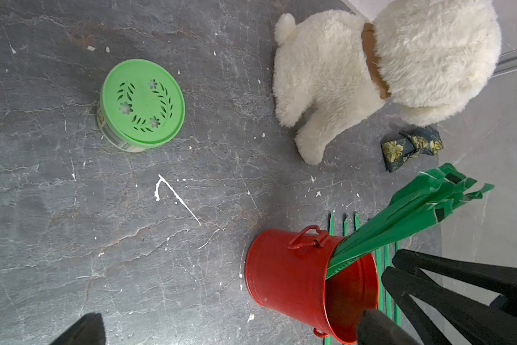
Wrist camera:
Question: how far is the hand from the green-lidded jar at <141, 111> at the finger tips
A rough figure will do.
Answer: About 174 millimetres

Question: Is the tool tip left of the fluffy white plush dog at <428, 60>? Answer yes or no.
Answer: Yes

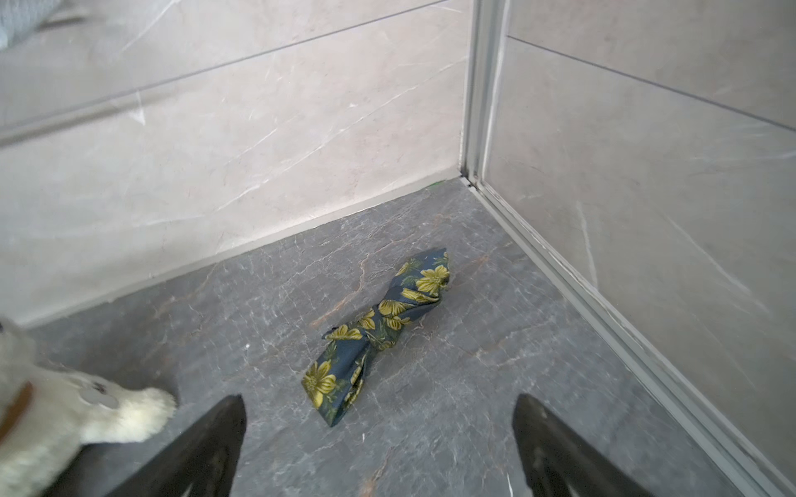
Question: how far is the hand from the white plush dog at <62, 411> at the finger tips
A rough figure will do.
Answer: About 307 millimetres

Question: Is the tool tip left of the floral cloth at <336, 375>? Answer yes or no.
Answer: No

